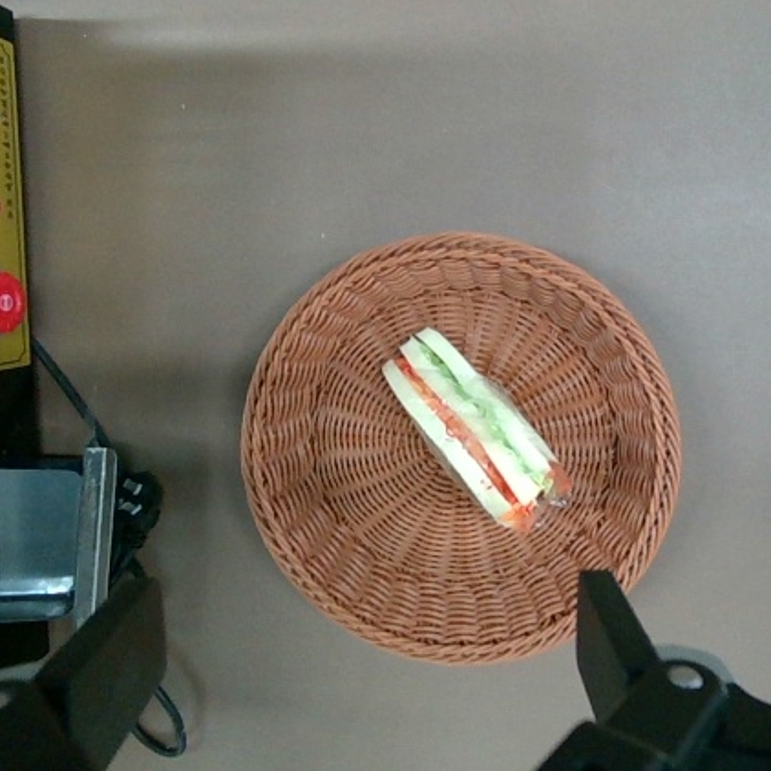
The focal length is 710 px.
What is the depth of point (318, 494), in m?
0.517
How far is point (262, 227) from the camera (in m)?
0.516
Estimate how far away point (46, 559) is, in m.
0.481
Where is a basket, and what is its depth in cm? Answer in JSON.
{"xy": [360, 514], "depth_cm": 51.8}
